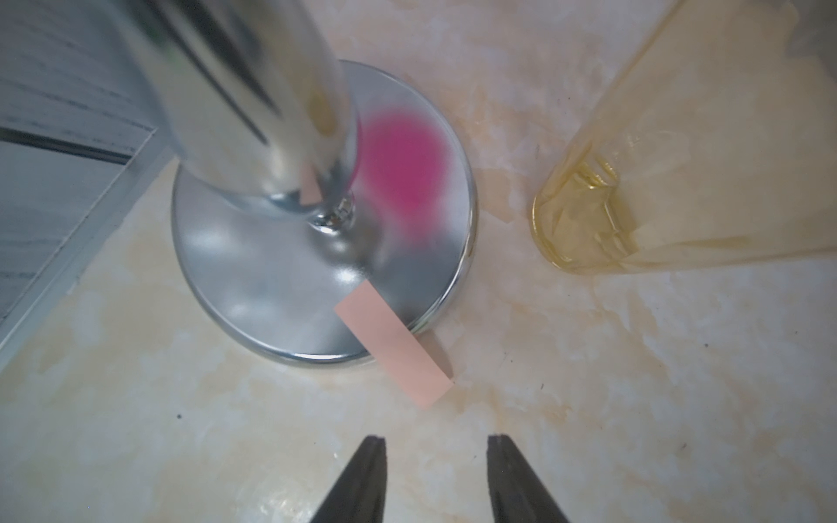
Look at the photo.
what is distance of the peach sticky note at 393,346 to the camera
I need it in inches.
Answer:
about 5.5in
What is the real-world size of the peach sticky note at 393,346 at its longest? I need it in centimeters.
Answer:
about 6.5cm
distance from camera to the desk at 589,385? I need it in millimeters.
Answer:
about 161mm
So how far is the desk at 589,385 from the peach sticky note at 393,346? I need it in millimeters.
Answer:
about 110mm
